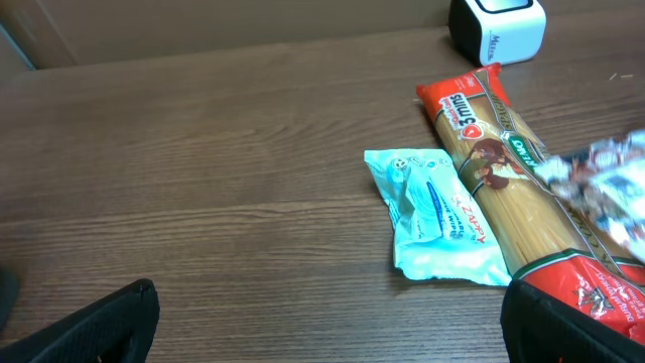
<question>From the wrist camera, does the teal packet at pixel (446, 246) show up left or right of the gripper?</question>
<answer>right</answer>
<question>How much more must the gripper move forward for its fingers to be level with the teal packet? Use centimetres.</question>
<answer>12.1 centimeters</answer>
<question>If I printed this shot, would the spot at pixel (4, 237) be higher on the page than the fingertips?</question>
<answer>yes</answer>
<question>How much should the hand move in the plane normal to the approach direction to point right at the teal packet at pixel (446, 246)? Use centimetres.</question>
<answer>right: 8.9 centimeters, down: 7.3 centimeters</answer>
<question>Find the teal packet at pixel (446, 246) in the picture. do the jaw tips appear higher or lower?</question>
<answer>lower</answer>
